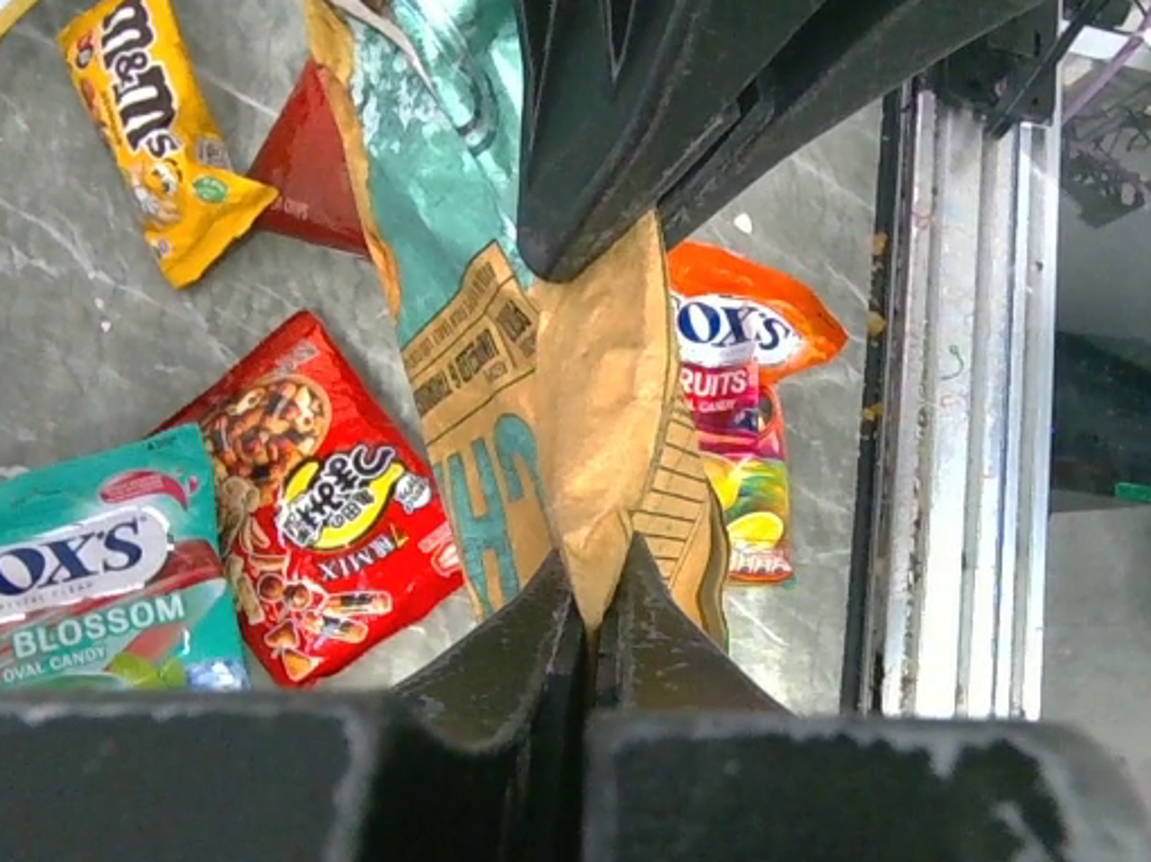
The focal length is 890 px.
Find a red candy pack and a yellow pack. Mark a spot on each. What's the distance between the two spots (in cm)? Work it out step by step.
Red candy pack: at (339, 551), depth ≈ 36.7 cm
Yellow pack: at (122, 46), depth ≈ 37.6 cm
Offset across the image ≈ 23.7 cm
Depth offset = 37.6 - 36.7 = 0.9 cm
Total distance = √(offset across the image² + depth offset²) = √(23.7² + 0.9²) = 23.7 cm
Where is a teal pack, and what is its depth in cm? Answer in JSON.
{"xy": [73, 574], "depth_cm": 34.4}
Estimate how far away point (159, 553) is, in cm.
35.1
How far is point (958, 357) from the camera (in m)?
0.473
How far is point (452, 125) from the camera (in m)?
0.141
